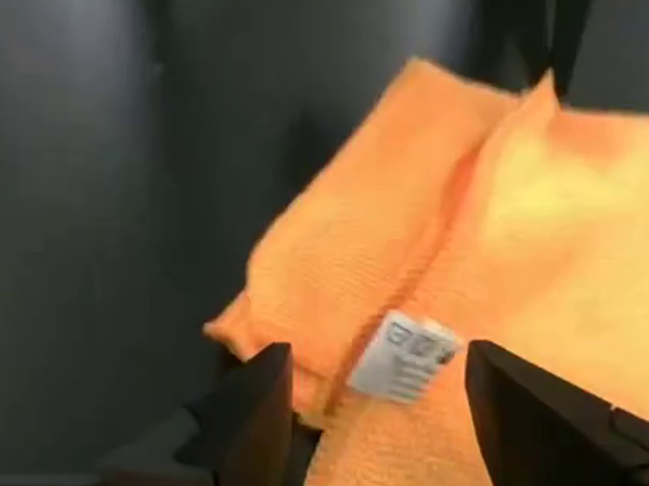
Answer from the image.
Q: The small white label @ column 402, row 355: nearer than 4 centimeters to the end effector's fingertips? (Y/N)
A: Y
